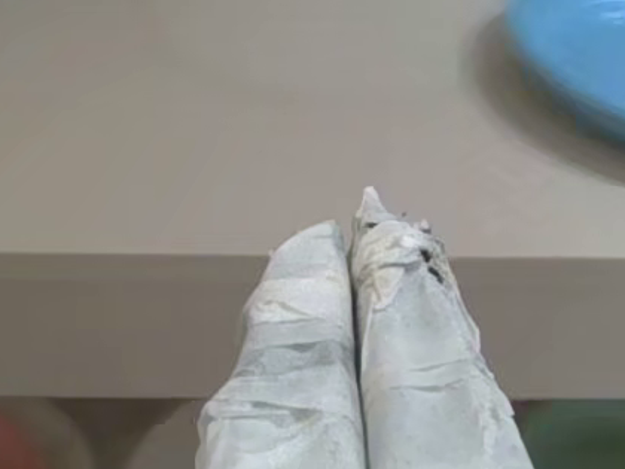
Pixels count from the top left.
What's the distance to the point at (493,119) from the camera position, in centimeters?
44.9 cm
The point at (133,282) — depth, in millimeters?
378 mm
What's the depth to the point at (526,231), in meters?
0.392 m
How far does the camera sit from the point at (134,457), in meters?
0.781 m
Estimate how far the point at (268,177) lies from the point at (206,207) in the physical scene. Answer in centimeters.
3.2 cm
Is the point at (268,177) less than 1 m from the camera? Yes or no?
Yes
